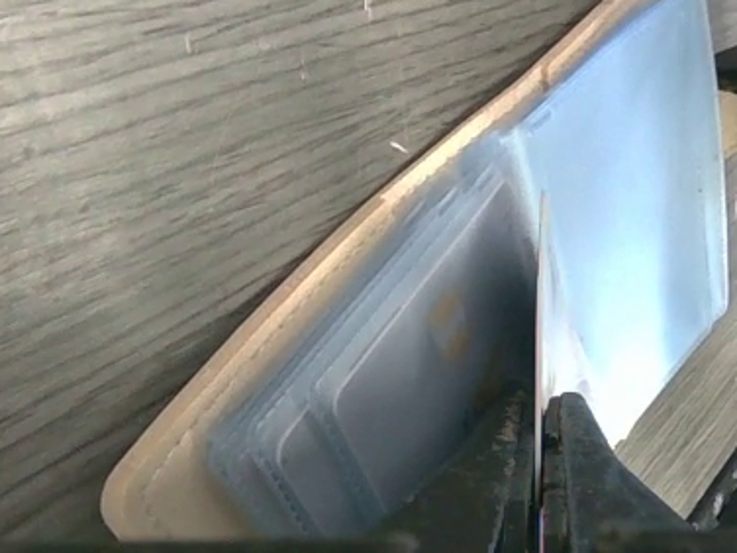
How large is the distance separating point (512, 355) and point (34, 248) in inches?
3.05

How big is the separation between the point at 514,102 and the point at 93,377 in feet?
0.269

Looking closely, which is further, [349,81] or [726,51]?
[726,51]

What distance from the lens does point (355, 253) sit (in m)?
0.126

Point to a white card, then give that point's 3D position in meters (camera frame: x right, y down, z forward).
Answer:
(541, 287), at (0.030, 0.002, 0.144)

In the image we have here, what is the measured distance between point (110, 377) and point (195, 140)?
0.030m

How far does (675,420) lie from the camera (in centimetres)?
23.9

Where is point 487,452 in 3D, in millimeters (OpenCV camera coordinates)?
(15, 22, 106)

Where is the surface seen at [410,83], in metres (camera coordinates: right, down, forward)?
(0.007, -0.030, 0.134)

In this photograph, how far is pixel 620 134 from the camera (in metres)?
0.161

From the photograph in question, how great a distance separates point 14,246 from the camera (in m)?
0.097

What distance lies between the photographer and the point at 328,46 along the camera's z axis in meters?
0.121

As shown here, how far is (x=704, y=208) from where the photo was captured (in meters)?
0.189

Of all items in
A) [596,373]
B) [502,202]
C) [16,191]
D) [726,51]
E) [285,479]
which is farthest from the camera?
[726,51]

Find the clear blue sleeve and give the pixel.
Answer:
(639, 179)

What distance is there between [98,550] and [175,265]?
7.6 cm

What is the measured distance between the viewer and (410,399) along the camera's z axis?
129 millimetres

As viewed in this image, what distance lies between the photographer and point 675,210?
0.592ft

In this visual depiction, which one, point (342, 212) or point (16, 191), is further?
point (342, 212)
